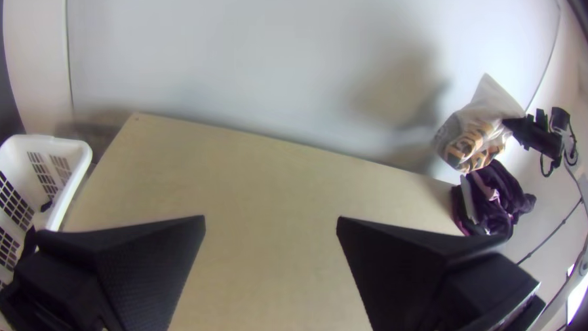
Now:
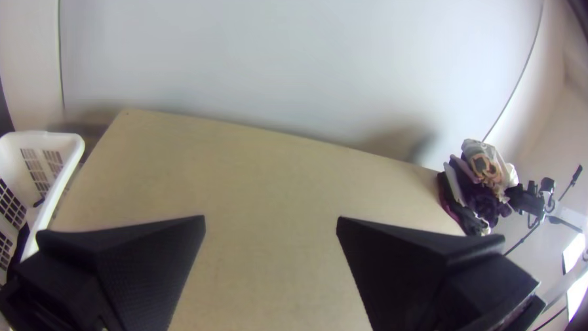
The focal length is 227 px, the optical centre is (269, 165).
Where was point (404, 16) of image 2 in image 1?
[424, 23]
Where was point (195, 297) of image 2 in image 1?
[202, 317]
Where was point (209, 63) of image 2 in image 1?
[221, 68]
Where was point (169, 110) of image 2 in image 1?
[179, 114]
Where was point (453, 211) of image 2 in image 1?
[465, 227]
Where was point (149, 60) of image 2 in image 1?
[159, 63]
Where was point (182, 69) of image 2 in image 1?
[193, 73]
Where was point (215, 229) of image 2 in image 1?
[224, 247]
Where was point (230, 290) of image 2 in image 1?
[238, 311]
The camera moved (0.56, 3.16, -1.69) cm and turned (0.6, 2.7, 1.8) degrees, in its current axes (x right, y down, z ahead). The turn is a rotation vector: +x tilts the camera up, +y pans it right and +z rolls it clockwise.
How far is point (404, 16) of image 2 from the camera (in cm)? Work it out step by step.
Same point in image 1: (424, 23)
Lens distortion: too large to triangulate
Estimated depth ≈ 45.0 cm
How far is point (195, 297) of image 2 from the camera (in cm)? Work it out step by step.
Same point in image 1: (202, 317)
Lens distortion: too large to triangulate
Estimated depth ≈ 25.2 cm
